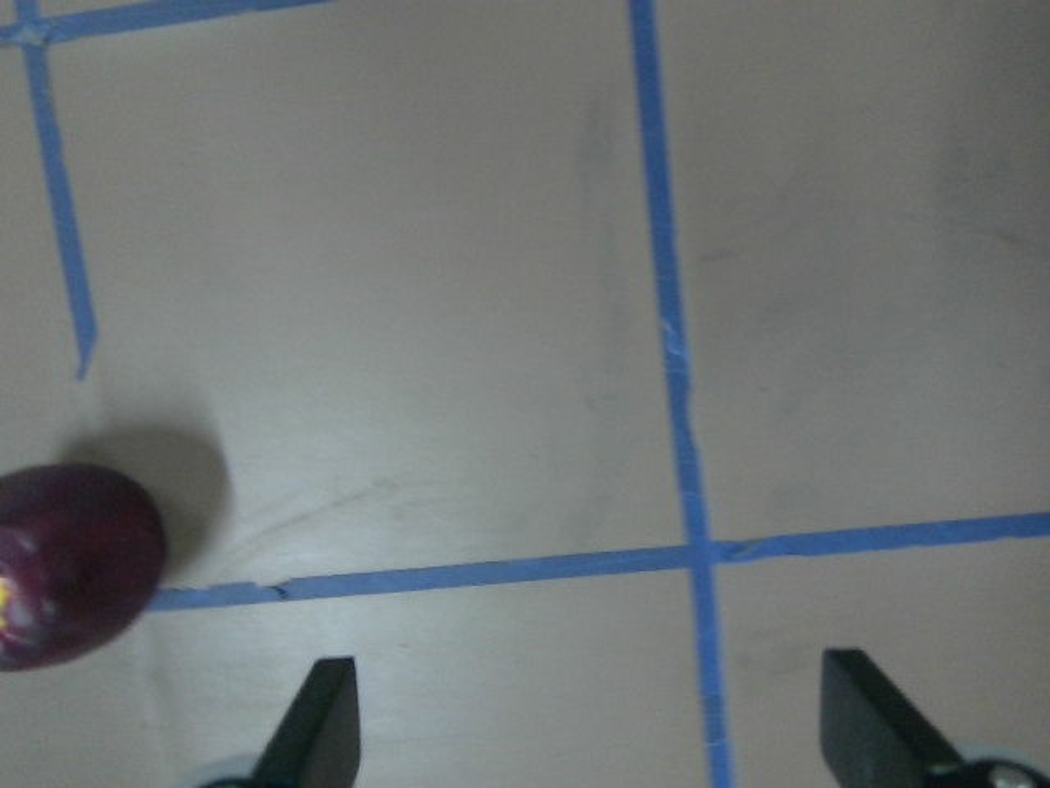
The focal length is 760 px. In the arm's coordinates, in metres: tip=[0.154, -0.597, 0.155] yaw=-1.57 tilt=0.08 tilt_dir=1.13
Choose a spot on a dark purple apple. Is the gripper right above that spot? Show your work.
Dark purple apple: pixel (82, 537)
Spot straight below the gripper: (585, 504)
Gap right in the image ≈ -0.191 m
Gap up in the image ≈ -0.003 m
Image right, in the arm's axes = (cos(yaw), sin(yaw)) = (cos(-1.57), sin(-1.57)) = (0.001, -1.000)
Image up, in the arm's axes = (-sin(yaw), cos(yaw)) = (1.000, 0.001)
Move = gap right × image right + gap up × image up = -0.191 × (0.001, -1.000) + (-0.003) × (1.000, 0.001) = (-0.003, 0.191) m
Target = tip + move = (0.154, -0.597) + (-0.003, 0.191) = (0.151, -0.406) m
Length of the move = √((-0.003)² + 0.191²) = 0.191 m
Lined up (within 0.02 m)? 0.191 ≥ 0.02, so no
